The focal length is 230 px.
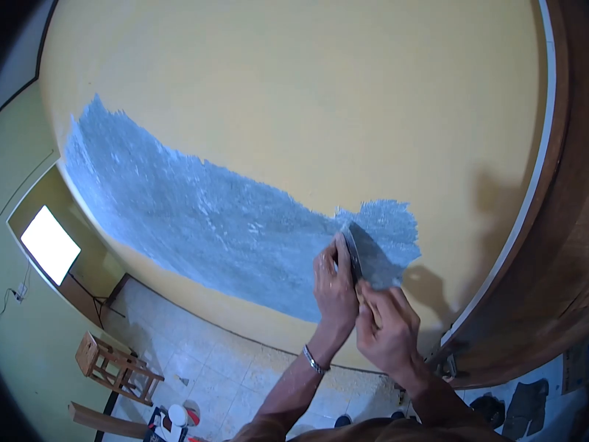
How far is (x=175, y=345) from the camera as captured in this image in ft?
5.96

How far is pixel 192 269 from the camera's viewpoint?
88.8 centimetres

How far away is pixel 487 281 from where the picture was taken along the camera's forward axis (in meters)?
0.24

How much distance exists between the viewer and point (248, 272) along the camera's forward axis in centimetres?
68.9

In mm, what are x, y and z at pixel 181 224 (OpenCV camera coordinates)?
(-355, 11, 650)

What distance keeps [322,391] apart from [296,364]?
4.109 feet

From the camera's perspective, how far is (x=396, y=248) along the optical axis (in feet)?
1.25

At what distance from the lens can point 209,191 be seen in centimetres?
47.4

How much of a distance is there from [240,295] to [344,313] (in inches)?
25.22

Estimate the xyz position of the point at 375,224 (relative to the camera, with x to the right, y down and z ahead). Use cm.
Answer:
(13.6, 0.6, 36.5)

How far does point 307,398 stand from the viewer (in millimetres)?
313

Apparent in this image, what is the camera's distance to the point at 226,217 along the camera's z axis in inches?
20.50

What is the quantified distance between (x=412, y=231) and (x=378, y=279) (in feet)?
0.53

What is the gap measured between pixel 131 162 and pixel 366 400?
5.761 ft

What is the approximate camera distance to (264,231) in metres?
0.50

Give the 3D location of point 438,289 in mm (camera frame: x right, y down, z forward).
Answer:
(318, 153, 413)

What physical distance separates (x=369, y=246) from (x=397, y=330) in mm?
205

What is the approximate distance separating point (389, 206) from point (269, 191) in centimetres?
21.1
